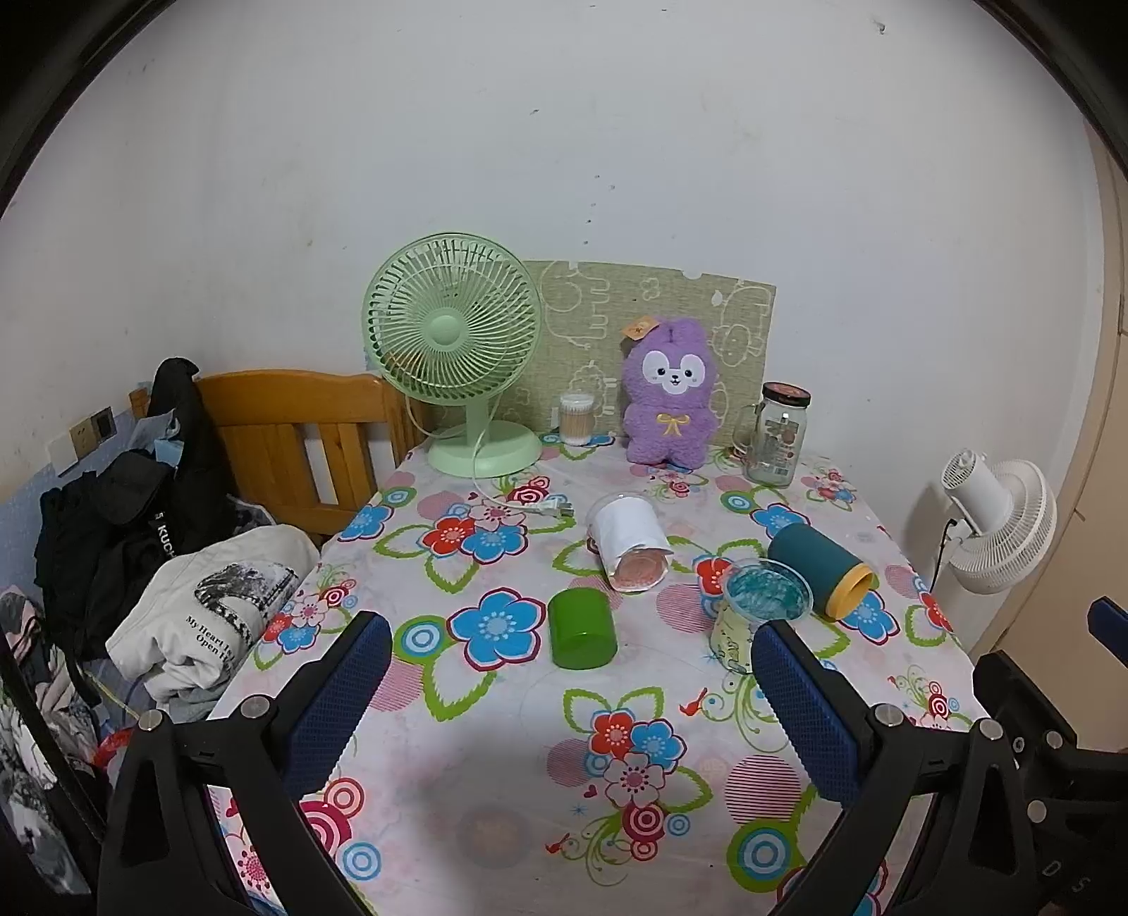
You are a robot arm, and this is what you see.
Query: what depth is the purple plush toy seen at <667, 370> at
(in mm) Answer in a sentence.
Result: The estimated depth of the purple plush toy seen at <667, 370> from the camera is 594 millimeters.
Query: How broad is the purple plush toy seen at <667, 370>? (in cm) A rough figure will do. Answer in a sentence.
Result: Width-wise, the purple plush toy seen at <667, 370> comes in at 12 centimeters.
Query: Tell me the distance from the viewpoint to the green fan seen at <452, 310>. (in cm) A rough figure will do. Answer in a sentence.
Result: Seen from the camera, the green fan seen at <452, 310> lies at a depth of 44 centimeters.
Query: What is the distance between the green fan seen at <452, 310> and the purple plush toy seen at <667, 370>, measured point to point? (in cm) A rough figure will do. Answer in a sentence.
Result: The distance of the green fan seen at <452, 310> from the purple plush toy seen at <667, 370> is about 31 centimeters.
